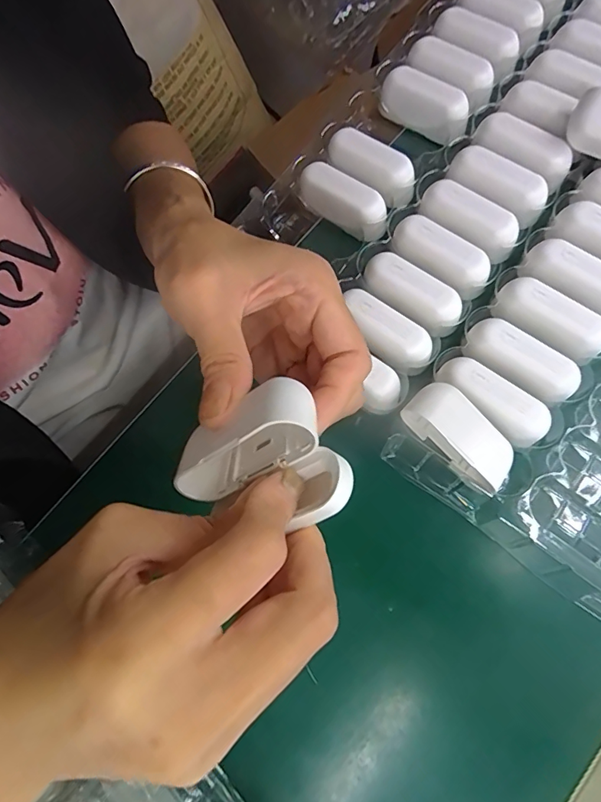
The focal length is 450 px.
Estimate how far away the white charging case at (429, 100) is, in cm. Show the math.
Edges: (382, 84), (467, 124)
Actual size ≈ 6.4 cm
Apparent size = sqrt((467 - 382)^2 + (124 - 84)^2) = 94 px
Depth = focal length * actual size / apparent size = 450 * 6.4 / 94 = 30.6 cm
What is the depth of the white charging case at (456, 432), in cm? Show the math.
Edges: (416, 393), (506, 479)
Actual size ≈ 6.5 cm
Apparent size = sqrt((506 - 416)^2 + (479 - 393)^2) = 124 px
Depth = focal length * actual size / apparent size = 450 * 6.5 / 124 = 23.6 cm
